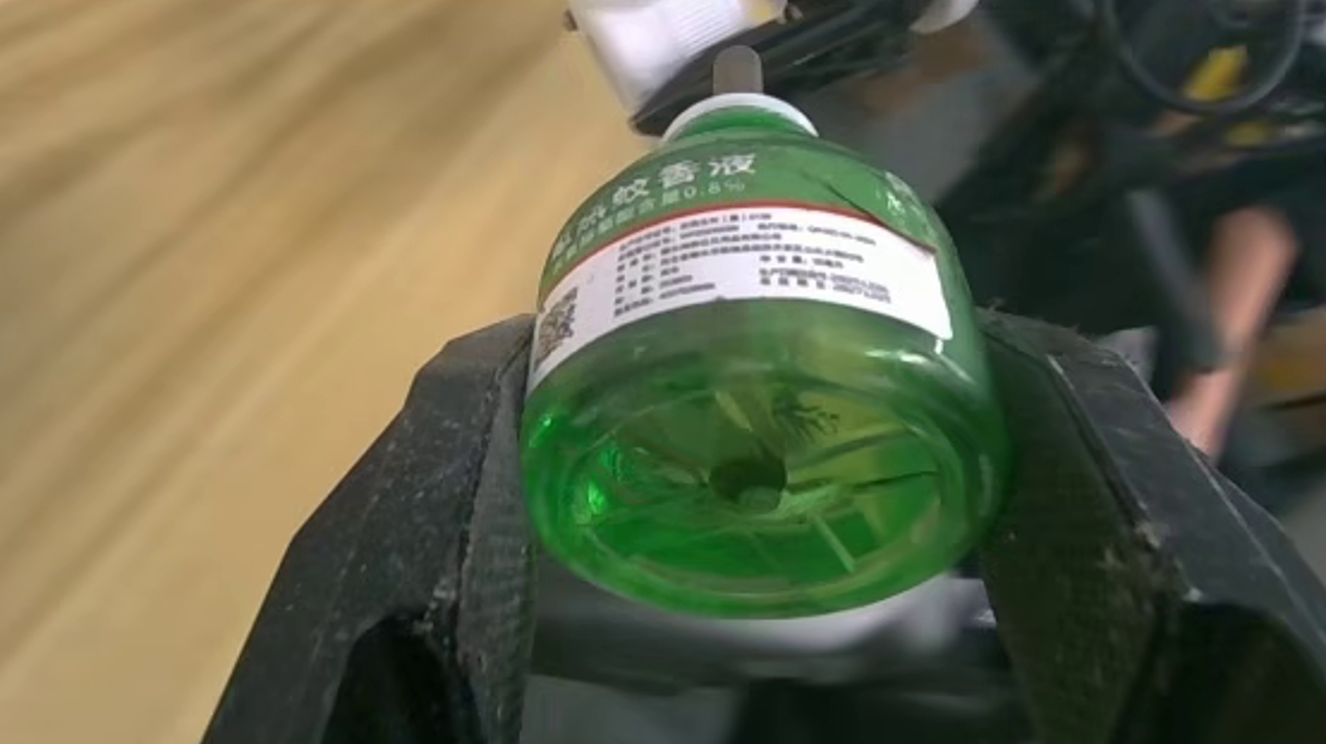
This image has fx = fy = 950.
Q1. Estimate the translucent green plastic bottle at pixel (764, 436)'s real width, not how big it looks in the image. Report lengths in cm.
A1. 3.7 centimeters

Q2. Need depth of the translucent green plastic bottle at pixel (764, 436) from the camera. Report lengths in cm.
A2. 7.7 centimeters

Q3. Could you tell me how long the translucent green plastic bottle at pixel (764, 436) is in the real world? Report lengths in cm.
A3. 5.8 centimeters

